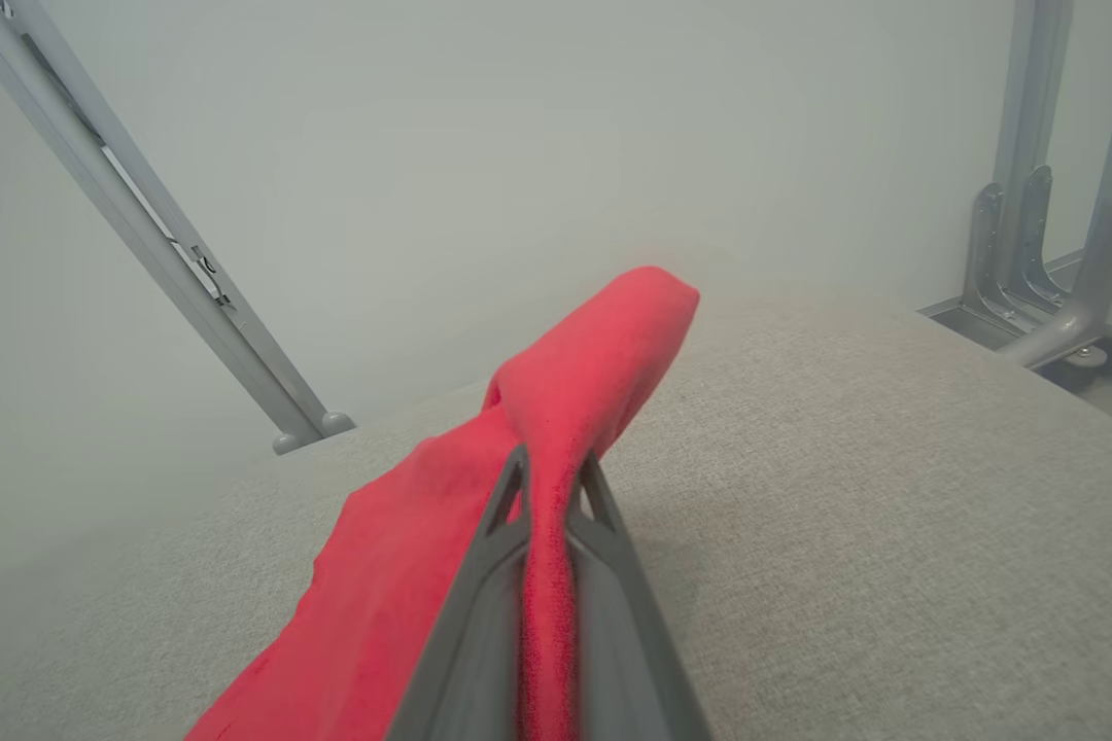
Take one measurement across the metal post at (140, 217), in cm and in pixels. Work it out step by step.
True span ≈ 7.6 cm
Edges: (118, 235), (171, 195)
Apparent span = √((171 - 118)² + (235 - 195)²) = 66 px
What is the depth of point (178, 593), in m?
0.293
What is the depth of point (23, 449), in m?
0.679
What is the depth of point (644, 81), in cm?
53.8
